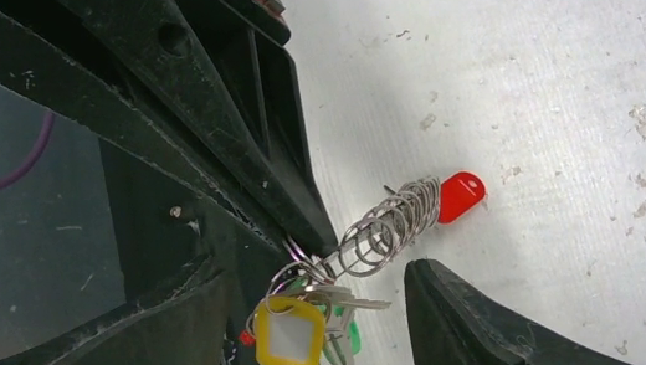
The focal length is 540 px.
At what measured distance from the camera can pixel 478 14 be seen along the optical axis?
0.346 metres

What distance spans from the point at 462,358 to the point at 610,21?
302 mm

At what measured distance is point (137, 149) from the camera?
160 mm

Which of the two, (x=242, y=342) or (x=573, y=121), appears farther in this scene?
(x=242, y=342)

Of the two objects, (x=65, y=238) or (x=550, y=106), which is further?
(x=65, y=238)

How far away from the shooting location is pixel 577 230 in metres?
0.313

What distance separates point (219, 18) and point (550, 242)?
0.776 feet

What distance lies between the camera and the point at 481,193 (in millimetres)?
326

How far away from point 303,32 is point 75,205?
224mm

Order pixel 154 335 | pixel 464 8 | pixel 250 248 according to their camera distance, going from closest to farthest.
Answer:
pixel 154 335 < pixel 464 8 < pixel 250 248

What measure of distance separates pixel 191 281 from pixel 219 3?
0.309ft

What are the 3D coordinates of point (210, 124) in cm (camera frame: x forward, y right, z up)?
(15.5, -3.2, 1.6)

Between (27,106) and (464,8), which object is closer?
(464,8)

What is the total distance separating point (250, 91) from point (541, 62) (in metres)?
0.223

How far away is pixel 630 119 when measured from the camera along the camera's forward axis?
1.022 ft

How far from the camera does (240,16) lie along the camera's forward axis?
0.588 ft

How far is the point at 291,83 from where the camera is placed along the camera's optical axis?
19.8cm

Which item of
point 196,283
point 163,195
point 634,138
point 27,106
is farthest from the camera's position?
point 27,106

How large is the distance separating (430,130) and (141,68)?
232 millimetres

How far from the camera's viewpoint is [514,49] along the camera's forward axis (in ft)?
1.105

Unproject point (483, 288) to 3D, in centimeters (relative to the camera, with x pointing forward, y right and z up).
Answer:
(32.5, 9.8, -6.4)

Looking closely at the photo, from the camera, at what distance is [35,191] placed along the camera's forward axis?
0.440m

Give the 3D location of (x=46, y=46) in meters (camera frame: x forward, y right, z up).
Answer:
(0.139, -0.071, 0.035)
